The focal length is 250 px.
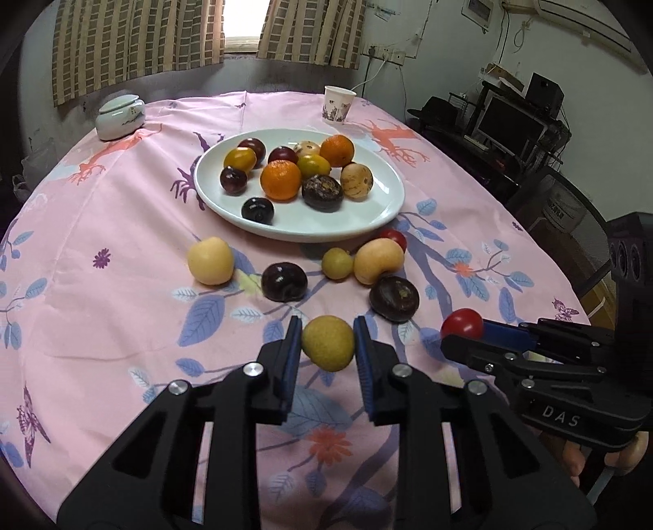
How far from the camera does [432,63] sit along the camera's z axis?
3.375ft

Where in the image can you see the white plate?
(367, 220)

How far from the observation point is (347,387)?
15.5 centimetres

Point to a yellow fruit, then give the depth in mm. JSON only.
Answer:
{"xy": [327, 342], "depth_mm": 107}

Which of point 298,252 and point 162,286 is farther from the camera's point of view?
point 298,252

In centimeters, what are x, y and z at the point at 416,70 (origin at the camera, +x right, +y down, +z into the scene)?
(51.5, -107.3, 105.9)

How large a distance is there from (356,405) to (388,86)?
4.767ft

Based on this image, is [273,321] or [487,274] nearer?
[273,321]

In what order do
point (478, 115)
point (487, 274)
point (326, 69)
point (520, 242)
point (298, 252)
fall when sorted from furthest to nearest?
point (478, 115) > point (326, 69) > point (520, 242) > point (487, 274) > point (298, 252)

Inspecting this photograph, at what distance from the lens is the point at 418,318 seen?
206 mm

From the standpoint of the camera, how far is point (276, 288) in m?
0.18

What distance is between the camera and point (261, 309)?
0.18 m

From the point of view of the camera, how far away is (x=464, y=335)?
0.430 ft

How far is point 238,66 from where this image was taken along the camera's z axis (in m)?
0.84

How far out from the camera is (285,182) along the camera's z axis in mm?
254

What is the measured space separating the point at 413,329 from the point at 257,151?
0.893ft

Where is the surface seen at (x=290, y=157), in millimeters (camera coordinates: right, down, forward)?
(-44, -125, 290)

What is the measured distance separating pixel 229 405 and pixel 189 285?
15.5 centimetres

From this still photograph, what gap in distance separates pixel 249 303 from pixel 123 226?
7.33 inches
